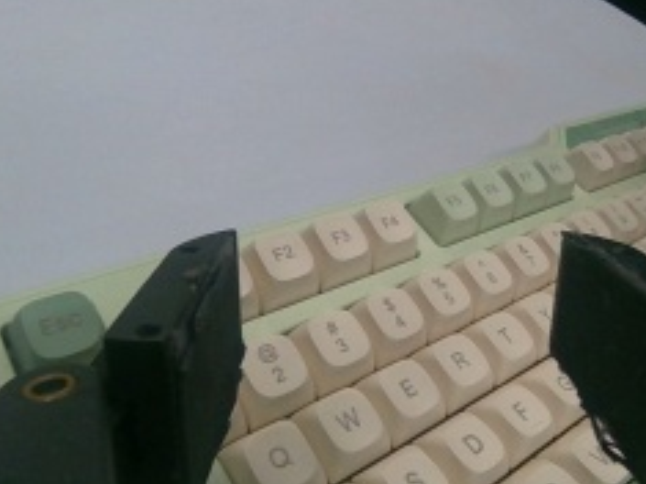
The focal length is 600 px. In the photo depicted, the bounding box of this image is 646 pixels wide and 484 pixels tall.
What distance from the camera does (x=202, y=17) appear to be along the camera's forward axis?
0.334 metres

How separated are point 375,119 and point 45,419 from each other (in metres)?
0.252

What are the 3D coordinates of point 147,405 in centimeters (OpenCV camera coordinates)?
(-2.1, 2.0, 7.1)

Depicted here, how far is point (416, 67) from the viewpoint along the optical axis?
35.2 centimetres

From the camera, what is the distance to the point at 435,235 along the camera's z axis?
191 mm

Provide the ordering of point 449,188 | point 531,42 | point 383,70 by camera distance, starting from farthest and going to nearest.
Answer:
point 531,42 > point 383,70 > point 449,188

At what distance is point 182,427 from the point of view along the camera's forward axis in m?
0.072

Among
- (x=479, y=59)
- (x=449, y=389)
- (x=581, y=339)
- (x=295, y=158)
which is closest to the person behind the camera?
(x=581, y=339)

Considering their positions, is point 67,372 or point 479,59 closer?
point 67,372

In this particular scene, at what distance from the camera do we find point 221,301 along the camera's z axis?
0.090m

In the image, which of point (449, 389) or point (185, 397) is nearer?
point (185, 397)

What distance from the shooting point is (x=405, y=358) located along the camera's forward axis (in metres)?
0.154

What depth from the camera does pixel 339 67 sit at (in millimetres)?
329

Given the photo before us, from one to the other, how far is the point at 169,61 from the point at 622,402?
0.860 feet

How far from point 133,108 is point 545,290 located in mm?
181

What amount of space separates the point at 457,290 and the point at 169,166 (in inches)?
4.95

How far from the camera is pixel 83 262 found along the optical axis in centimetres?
19.0

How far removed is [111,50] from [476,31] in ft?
0.823

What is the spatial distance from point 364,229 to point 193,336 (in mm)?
104

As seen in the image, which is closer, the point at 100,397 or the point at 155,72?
the point at 100,397

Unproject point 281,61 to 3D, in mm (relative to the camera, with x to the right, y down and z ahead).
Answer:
(-21, -94, 318)

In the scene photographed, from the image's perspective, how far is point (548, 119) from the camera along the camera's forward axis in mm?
343

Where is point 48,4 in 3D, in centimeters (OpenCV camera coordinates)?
(-13.7, -11.9, 30.6)
